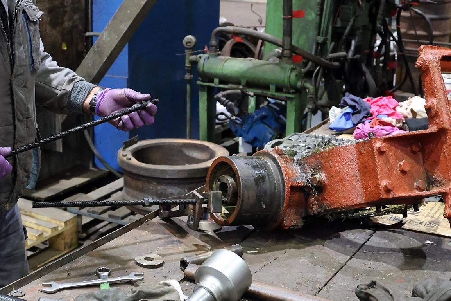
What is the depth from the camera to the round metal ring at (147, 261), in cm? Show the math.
Opposite edges: (134, 261), (163, 261)
Physical size across the view ≈ 6.2 cm
Size in pixels = 163 - 134 = 29 px
Focal length ≈ 670 px
Distance = focal length · physical size / size in pixels = 670 · 6.2 / 29 = 143.2 cm
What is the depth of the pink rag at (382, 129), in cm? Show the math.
Opposite edges: (353, 137), (404, 131)
Physical size across the view ≈ 16.9 cm
Size in pixels = √((404 - 353)² + (137 - 131)²) = 51 px
Distance = focal length · physical size / size in pixels = 670 · 16.9 / 51 = 222.0 cm
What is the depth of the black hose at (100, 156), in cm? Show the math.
Opposite edges: (83, 131), (119, 177)
Physical size across the view ≈ 30.3 cm
Size in pixels = √((119 - 83)² + (177 - 131)²) = 58 px
Distance = focal length · physical size / size in pixels = 670 · 30.3 / 58 = 350.0 cm
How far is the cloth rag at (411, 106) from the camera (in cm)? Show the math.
Opposite edges: (396, 107), (424, 107)
Physical size across the view ≈ 9.8 cm
Size in pixels = 424 - 396 = 28 px
Distance = focal length · physical size / size in pixels = 670 · 9.8 / 28 = 234.5 cm
